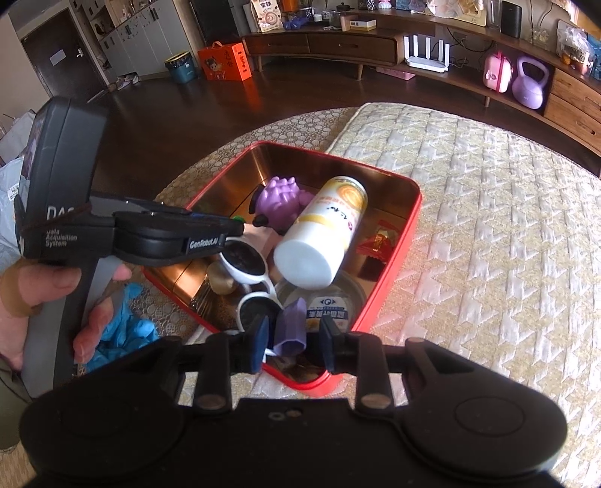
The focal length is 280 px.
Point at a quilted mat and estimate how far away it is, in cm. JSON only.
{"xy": [507, 225], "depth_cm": 23.7}
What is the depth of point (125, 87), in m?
3.047
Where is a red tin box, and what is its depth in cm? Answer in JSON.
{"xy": [407, 232], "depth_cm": 19.8}
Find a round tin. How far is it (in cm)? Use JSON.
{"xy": [330, 308], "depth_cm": 18.3}
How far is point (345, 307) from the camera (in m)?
0.181
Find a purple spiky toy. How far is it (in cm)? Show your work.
Location: (280, 199)
Opposite edges: (265, 218), (295, 180)
Size in the image = sqrt((295 - 265)**2 + (218 - 180)**2) = 48 px
Real size ~ 4.5 cm
Depth = focal length * real size / size in the image = 280 * 4.5 / 48 = 26.2 cm
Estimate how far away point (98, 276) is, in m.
0.130
